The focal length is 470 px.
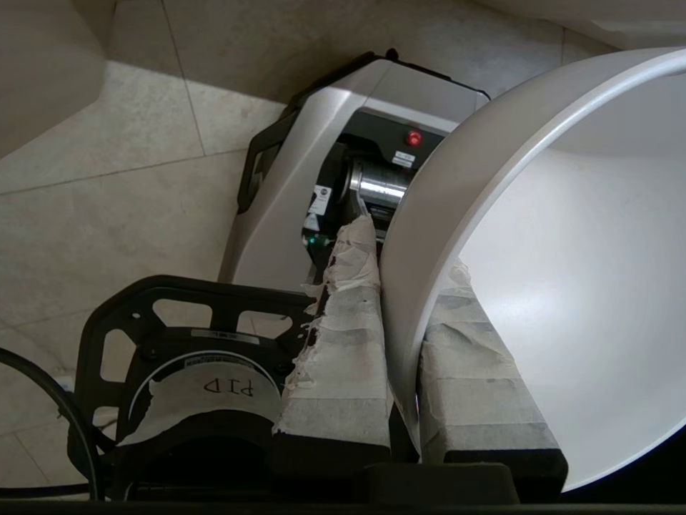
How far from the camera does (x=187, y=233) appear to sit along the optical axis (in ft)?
3.88

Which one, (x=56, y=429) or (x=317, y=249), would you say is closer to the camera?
(x=317, y=249)

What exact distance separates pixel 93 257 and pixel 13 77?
0.69 meters

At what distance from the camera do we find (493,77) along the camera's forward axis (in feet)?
3.85

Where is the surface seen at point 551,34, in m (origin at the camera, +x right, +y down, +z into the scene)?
(0.521, -0.557, 1.153)

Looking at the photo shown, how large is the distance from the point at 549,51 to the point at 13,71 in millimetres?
1145

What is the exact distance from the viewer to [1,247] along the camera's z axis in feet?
3.65

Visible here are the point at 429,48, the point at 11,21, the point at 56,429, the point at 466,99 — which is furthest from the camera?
the point at 56,429

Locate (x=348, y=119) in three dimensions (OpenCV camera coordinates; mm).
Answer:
(10, -258, 877)

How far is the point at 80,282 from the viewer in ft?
3.89

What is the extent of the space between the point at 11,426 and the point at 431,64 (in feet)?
4.97

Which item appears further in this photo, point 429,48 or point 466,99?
point 429,48

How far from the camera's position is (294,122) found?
2.911 ft

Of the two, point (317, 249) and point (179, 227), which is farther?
point (179, 227)

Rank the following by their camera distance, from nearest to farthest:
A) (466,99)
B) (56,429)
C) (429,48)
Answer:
(466,99)
(429,48)
(56,429)

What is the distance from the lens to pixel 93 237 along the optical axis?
1142 mm

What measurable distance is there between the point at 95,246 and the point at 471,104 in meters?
0.94

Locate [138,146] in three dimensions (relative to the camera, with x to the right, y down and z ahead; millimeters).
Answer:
(-467, -254, 1071)

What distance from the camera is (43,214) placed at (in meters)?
1.10

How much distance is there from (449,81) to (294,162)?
0.34 m

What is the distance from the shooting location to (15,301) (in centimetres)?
117.8

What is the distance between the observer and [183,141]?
1.08 metres

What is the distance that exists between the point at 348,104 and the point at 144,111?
19.13 inches
